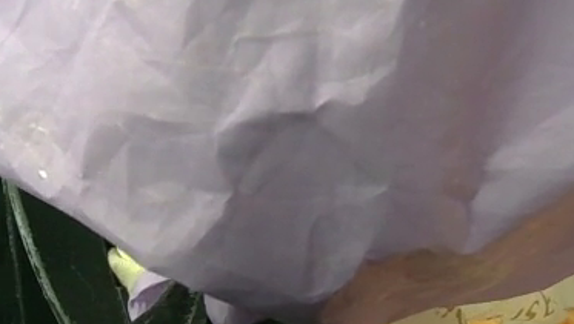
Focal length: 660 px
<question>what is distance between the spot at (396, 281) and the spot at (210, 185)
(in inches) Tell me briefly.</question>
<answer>~1.2 inches</answer>
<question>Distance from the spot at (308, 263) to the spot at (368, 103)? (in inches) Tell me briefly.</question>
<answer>0.9 inches</answer>
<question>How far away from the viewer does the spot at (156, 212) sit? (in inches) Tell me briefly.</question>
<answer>Roughly 3.4 inches.</answer>
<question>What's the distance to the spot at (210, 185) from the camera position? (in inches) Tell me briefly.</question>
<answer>Roughly 3.3 inches from the viewpoint.</answer>
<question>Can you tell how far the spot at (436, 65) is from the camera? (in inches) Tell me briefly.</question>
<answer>3.0 inches or so.</answer>
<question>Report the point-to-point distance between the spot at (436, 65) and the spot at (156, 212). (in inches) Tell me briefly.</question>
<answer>Approximately 1.6 inches.</answer>
